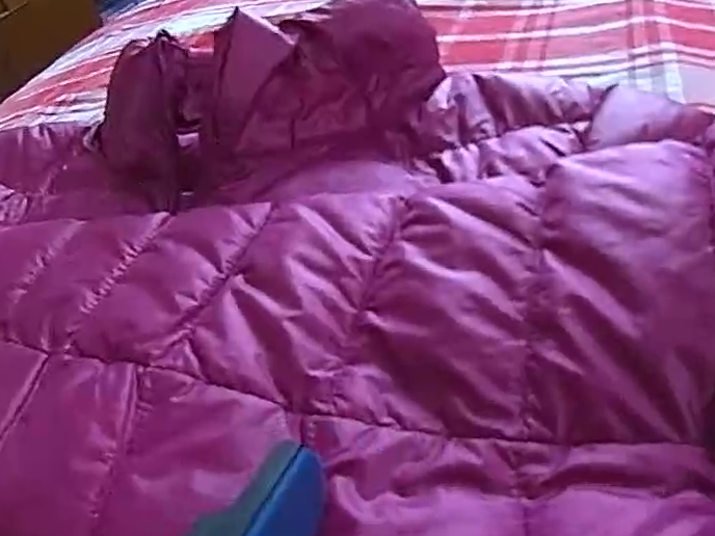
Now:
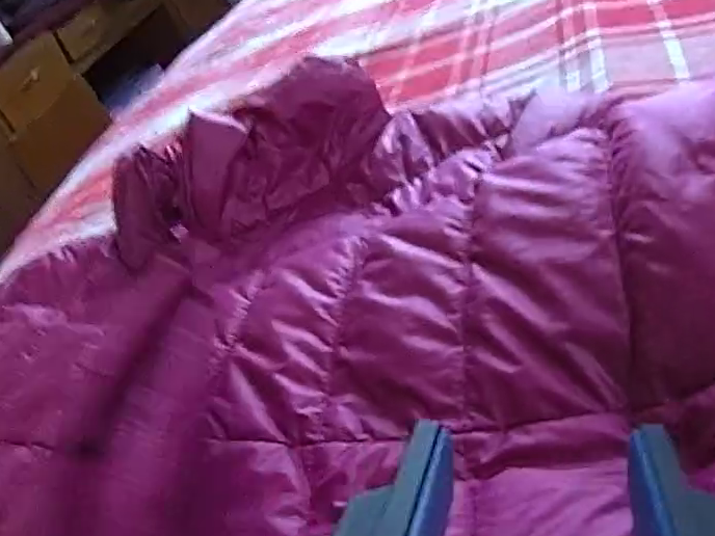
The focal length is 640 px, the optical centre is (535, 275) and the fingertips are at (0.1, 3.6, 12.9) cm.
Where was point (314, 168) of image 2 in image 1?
[353, 105]
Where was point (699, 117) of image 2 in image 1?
out of view
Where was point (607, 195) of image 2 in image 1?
[709, 208]
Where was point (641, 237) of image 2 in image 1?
out of view
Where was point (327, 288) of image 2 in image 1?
[359, 240]
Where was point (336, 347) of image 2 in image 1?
[361, 310]
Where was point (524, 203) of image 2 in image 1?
[614, 196]
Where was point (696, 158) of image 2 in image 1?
out of view
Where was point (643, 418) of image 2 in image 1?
out of view
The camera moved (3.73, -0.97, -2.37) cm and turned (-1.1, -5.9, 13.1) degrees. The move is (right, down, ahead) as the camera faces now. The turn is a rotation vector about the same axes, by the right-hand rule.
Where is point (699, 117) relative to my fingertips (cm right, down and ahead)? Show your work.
Same point in image 1: out of view, so can't triangulate
Depth by eye ~ 17.7 cm
Right of the camera ~ 4.8 cm
Down from the camera ~ -4.6 cm
Offset = (right, down, depth) - fingertips = (4.8, -4.6, 17.7) - (0.1, 3.6, 12.9) = (4.7, -8.2, 4.8) cm
Between the fingers? no
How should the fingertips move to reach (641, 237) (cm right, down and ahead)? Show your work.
Same point in image 1: out of view, so can't triangulate
Depth by eye ~ 16.4 cm
Right of the camera = (x - centre x) * depth / focal length = (641 - 535) * 16.4 / 640 = 2.7 cm
Down from the camera = (y - centre y) * depth / focal length = (237 - 275) * 16.4 / 640 = -1.0 cm
Offset = (right, down, depth) - fingertips = (2.7, -1.0, 16.4) - (0.1, 3.6, 12.9) = (2.6, -4.6, 3.5) cm
Between the fingers? no
